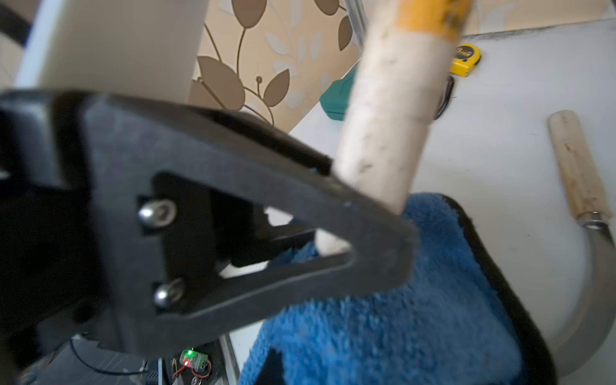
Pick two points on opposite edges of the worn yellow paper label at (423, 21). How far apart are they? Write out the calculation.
Real size ≈ 1.6 cm
Edges: (397, 21), (465, 21)
Apparent size = 465 - 397 = 68 px
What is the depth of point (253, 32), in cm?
53.7
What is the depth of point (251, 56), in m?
0.552
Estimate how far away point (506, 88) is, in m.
0.335
